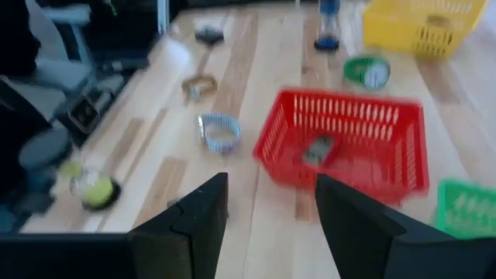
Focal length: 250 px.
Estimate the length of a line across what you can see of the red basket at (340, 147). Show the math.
Actual span ~ 15.2 cm
Opposite edges: (260, 135), (426, 155)
Span in the image = sqrt((426 - 260)**2 + (155 - 135)**2) = 167 px
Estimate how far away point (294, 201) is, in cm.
27.0
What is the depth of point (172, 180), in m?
0.313
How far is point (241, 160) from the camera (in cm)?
31.7
